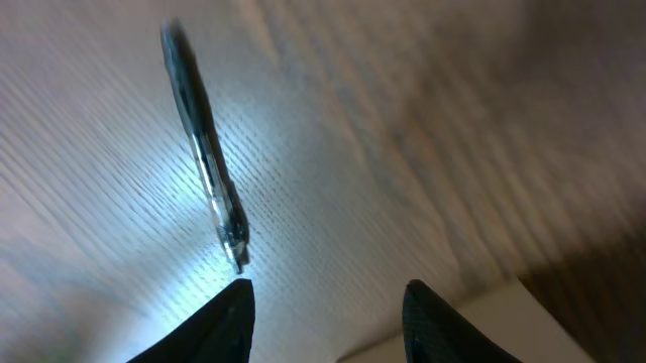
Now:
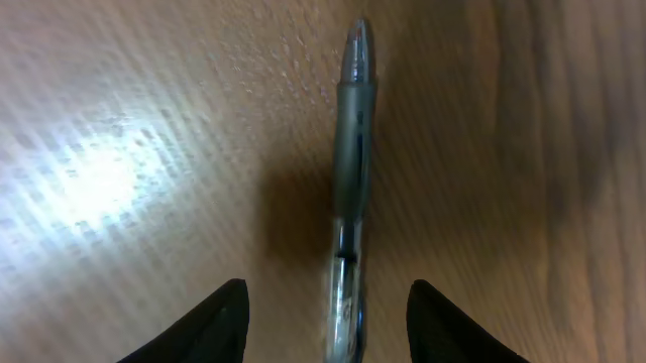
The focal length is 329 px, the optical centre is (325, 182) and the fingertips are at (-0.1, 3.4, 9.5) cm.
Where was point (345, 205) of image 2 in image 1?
[188, 126]
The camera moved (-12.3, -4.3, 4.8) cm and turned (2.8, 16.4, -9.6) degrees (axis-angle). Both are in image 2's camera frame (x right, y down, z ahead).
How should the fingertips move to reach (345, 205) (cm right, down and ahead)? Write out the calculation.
Match in image 1: (188, 126)
Lens distortion: small
Without the rotation = (188, 126) rotated by (-2.8, -16.4, 9.6) degrees = (74, 99)
Shift in x = 74 - 345 = -271 px
Pixels from centre = 74 - 325 = -251 px
Depth = (focal length * move right - pixels from centre * move ahead) / shift = (329 * (-12.3) - (-251) * 4.8) / (-271) = (-4046.7 - (-1204.8)) / (-271) = -2841.9 / (-271) = 10.5 cm
Right of the camera = (x - centre x) * depth / focal length = (345 - 325) * 10.5 / 329 = 0.6 cm
Down from the camera = (y - centre y) * depth / focal length = (205 - 182) * 10.5 / 329 = 0.7 cm
Offset = (right, down, depth) - fingertips = (0.6, 0.7, 10.5) - (-0.1, 3.4, 9.5) = (0.7, -2.7, 1.0) cm
Would the fingertips close on that exact spot? no
